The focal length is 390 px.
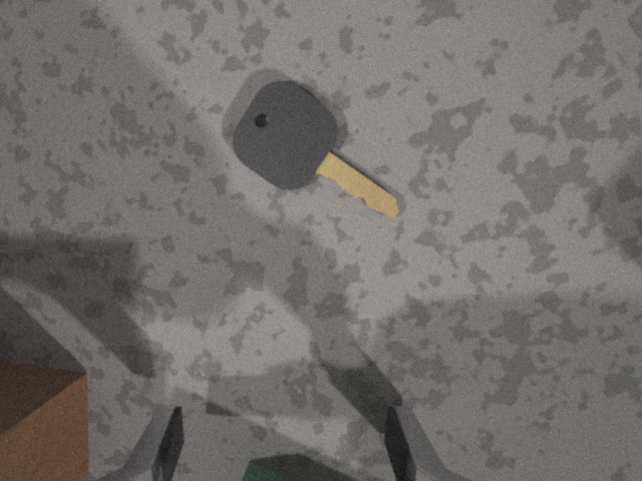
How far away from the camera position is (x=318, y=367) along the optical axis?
0.395ft

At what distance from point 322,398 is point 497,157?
0.086 metres

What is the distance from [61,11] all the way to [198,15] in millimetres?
43

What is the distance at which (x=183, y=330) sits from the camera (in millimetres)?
122

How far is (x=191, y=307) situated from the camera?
120 millimetres

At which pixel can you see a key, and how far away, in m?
(299,144), 0.108 m

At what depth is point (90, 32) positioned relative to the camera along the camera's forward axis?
111 mm

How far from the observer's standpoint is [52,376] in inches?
4.76

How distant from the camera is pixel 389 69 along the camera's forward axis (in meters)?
0.107

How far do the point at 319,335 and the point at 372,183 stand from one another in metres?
0.048

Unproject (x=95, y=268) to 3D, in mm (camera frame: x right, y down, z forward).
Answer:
(-73, 9, 121)

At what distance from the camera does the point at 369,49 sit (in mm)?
107

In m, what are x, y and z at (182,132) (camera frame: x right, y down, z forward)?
(-0.042, -0.032, 0.113)

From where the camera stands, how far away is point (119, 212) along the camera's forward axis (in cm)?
11.8

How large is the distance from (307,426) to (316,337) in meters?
0.030
